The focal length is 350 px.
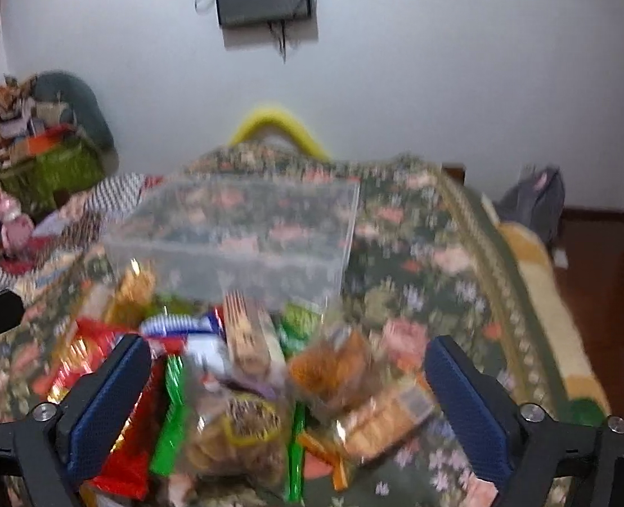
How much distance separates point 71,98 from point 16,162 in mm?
431

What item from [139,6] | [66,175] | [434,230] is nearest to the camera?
[434,230]

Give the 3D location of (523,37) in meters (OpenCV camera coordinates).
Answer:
(0.960, -0.937, 1.106)

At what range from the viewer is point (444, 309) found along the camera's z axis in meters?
0.321

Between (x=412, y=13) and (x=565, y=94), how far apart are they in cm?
83.2

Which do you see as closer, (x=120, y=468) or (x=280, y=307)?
(x=120, y=468)

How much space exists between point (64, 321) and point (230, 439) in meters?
0.275

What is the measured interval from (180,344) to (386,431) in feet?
0.481

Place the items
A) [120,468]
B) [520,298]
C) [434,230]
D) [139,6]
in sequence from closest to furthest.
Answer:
[120,468]
[520,298]
[434,230]
[139,6]

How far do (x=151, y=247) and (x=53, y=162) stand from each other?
1.485 m

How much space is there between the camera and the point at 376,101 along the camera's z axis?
1.388 meters

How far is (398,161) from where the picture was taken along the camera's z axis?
2.332ft

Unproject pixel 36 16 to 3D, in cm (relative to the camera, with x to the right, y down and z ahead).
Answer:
(-154.1, -136.4, 114.6)

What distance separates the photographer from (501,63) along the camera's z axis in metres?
1.202

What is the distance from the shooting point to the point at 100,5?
1.162 m

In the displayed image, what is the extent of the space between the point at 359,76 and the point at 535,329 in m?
1.330

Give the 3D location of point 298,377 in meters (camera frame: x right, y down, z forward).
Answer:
(-0.008, 0.079, 0.211)

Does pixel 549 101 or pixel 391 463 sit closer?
pixel 391 463

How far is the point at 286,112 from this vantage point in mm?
1453

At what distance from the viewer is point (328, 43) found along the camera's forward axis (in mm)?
1264

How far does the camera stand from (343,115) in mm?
1439

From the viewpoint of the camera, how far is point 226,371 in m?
0.227

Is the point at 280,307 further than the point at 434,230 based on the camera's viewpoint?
No
